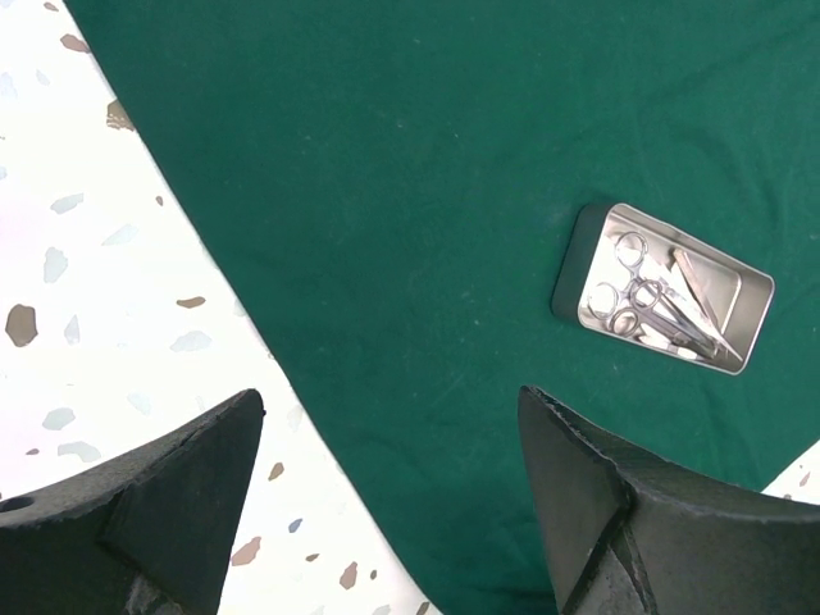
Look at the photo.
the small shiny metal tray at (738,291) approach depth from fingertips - 21.7 centimetres.
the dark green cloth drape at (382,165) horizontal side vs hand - Left.
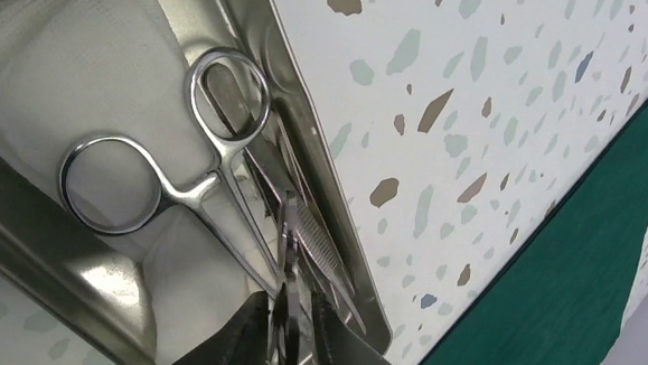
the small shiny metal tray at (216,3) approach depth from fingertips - 4.9 centimetres.
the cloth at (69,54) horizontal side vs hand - Left.
